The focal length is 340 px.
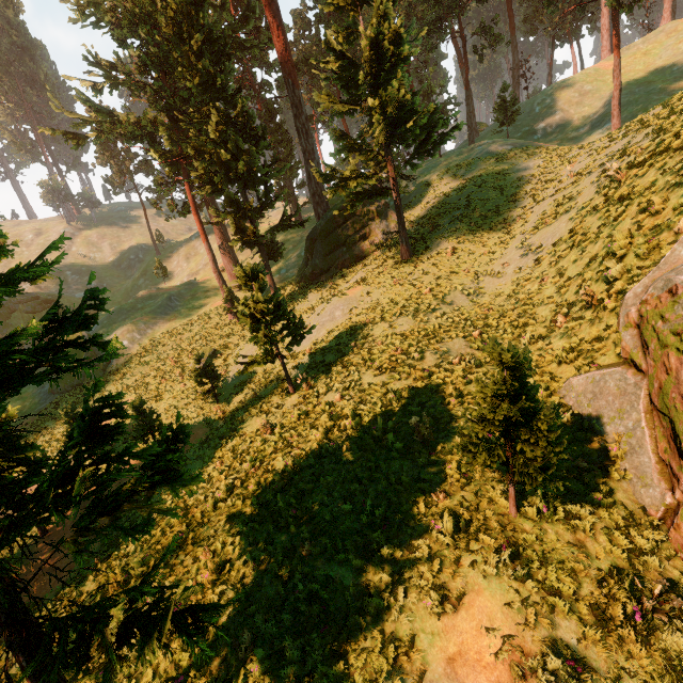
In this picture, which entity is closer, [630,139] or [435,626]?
[435,626]

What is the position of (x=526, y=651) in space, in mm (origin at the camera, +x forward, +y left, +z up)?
(5242, -2842, -4759)

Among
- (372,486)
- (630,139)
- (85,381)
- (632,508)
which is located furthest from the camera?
(85,381)

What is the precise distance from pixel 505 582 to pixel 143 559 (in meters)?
10.4

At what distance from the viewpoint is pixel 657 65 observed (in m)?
39.2

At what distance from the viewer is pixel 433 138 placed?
2122cm

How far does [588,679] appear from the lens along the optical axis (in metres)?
4.83

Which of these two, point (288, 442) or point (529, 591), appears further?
point (288, 442)

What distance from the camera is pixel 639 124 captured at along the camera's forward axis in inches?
695

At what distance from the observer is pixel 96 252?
224ft

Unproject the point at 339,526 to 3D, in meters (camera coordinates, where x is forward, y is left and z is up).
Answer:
(7.95, 0.04, -4.31)

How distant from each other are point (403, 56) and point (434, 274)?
1135 centimetres

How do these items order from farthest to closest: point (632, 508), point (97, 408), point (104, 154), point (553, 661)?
point (104, 154)
point (632, 508)
point (553, 661)
point (97, 408)

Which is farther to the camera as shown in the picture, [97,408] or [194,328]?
[194,328]

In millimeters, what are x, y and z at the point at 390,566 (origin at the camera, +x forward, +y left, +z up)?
(6832, -971, -4494)

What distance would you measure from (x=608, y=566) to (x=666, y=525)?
155 cm

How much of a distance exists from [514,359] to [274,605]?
23.0 ft

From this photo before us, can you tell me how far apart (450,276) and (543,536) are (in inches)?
603

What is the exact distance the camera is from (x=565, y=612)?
5348mm

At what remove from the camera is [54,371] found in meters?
4.50

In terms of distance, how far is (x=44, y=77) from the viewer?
224 ft

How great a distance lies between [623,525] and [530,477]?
2252 mm

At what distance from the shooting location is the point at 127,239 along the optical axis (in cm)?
7194
